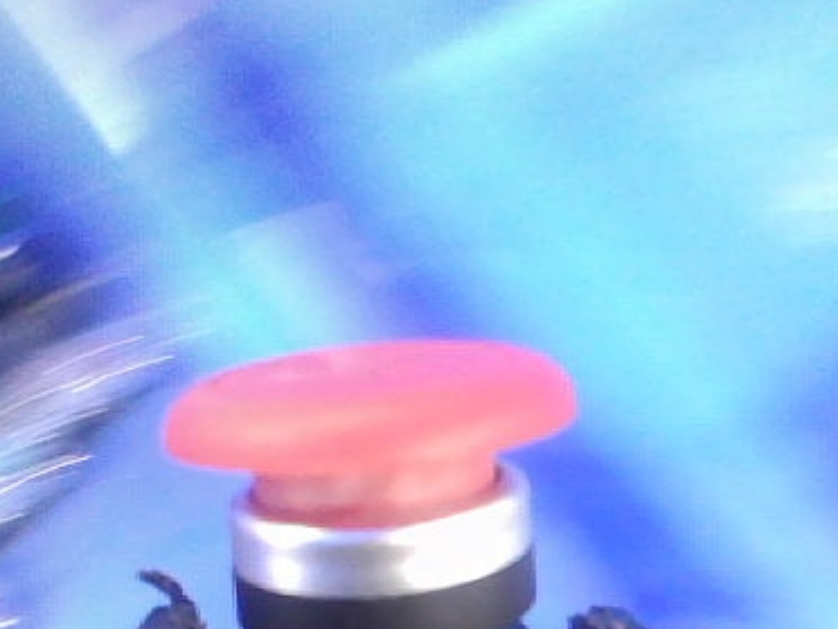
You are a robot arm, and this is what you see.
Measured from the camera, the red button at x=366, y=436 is 9 centimetres away.
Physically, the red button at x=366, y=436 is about 3 centimetres in length.
